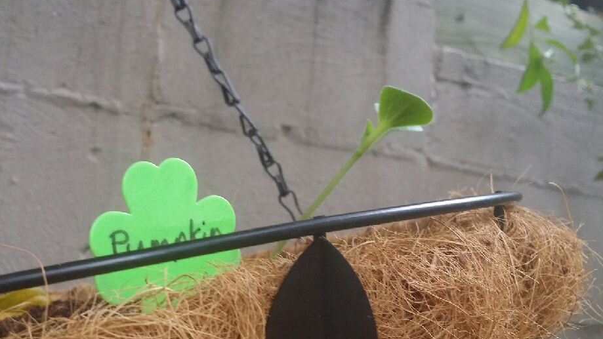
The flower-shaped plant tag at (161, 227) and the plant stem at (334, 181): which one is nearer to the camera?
The flower-shaped plant tag
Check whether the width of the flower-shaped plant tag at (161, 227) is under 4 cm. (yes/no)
No
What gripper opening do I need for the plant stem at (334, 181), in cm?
About 0.4 cm
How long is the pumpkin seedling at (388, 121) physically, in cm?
About 9.5 cm
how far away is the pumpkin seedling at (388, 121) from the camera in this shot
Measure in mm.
About 396 mm
